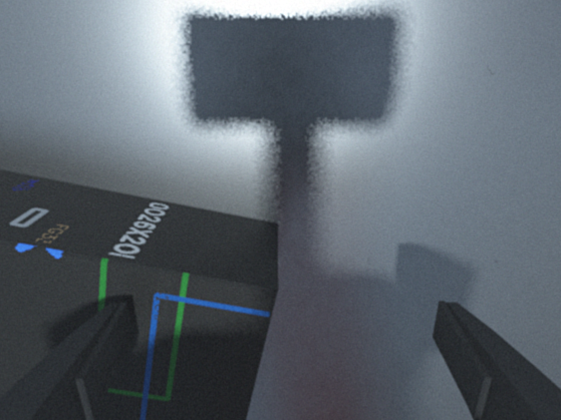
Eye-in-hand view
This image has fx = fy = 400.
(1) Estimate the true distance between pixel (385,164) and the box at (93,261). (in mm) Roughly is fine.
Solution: 101 mm
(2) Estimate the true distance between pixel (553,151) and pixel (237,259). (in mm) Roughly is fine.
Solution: 119 mm
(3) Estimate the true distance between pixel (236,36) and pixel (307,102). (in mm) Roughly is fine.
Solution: 31 mm
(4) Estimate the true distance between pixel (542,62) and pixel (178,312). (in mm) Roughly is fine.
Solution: 141 mm
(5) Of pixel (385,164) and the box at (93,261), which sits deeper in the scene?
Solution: Pixel (385,164)
